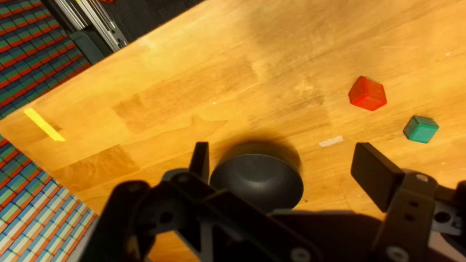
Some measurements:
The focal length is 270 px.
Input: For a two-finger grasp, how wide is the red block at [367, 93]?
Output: 0.054 metres.
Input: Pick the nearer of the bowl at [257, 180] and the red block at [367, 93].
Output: The red block.
